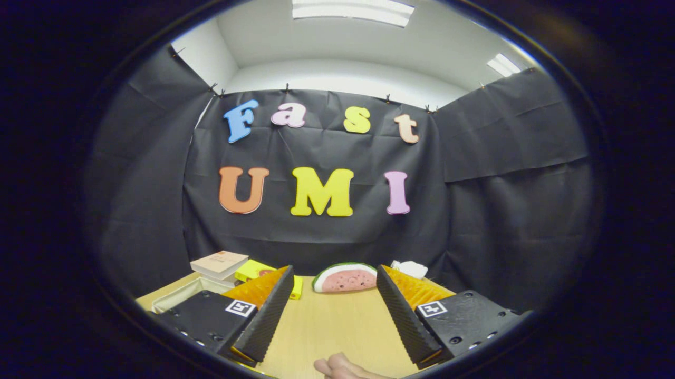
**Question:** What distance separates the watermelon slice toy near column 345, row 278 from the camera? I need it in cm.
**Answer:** Around 60.2 centimeters

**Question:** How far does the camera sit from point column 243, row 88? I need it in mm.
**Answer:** Around 1019 millimeters

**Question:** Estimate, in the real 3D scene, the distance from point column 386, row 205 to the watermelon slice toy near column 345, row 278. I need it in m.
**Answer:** Around 0.584 meters

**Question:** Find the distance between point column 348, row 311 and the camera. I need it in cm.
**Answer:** Around 45.2 centimeters

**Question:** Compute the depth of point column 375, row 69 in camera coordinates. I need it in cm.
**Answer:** Around 127.4 centimeters

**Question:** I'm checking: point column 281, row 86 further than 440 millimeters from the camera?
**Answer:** Yes

